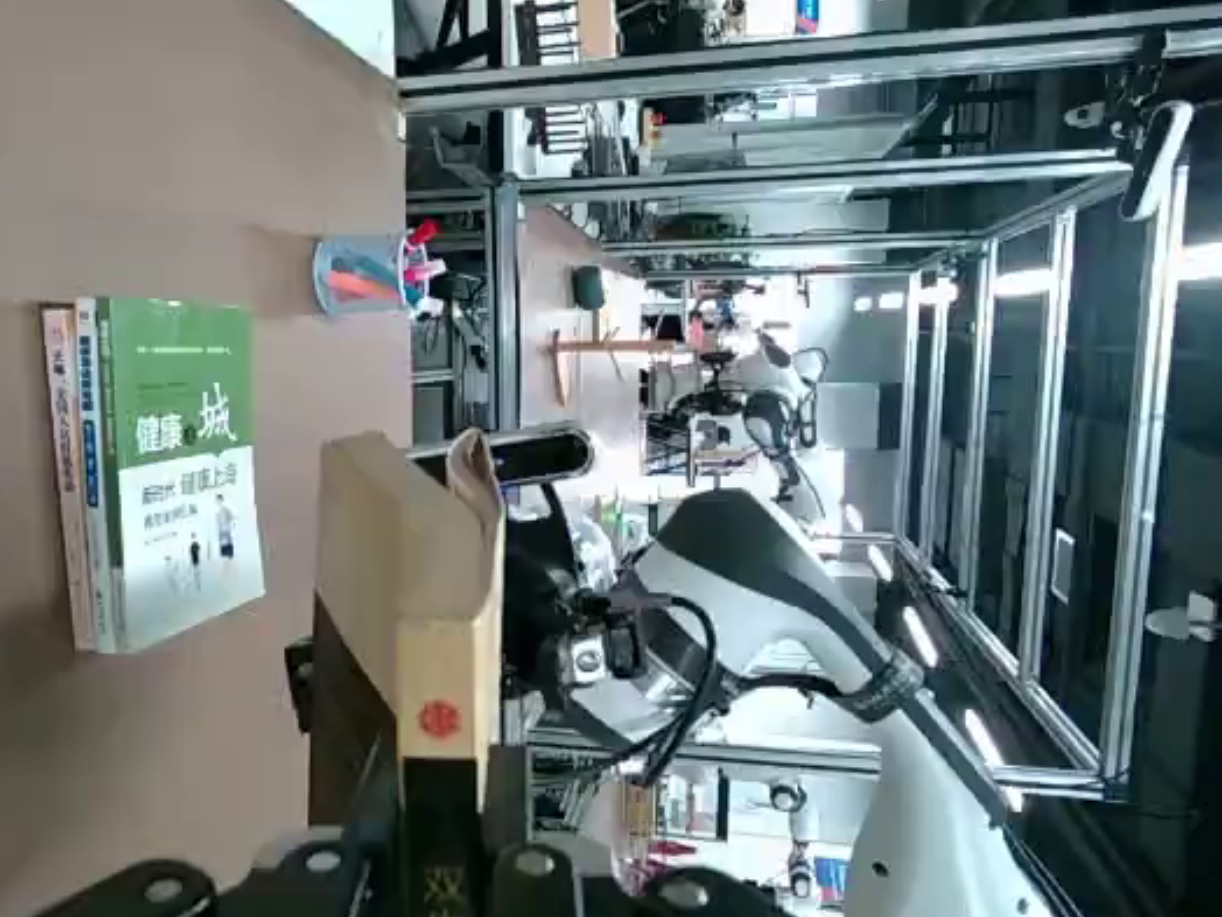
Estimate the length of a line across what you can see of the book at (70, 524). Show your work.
Real size: about 22.7 cm
Edge pixels: (57, 308), (79, 648)
Size in the image = sqrt((79 - 57)^2 + (648 - 308)^2) = 341 px
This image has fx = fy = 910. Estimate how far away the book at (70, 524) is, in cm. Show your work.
Depth = focal length * real size / size in the image = 910 * 22.7 / 341 = 60.6 cm
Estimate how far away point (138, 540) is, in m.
0.61
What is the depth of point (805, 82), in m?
1.06
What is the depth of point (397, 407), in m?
1.19
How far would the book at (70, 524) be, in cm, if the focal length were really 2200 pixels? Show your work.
Depth = focal length * real size / size in the image = 2200 * 22.7 / 341 = 146.5 cm
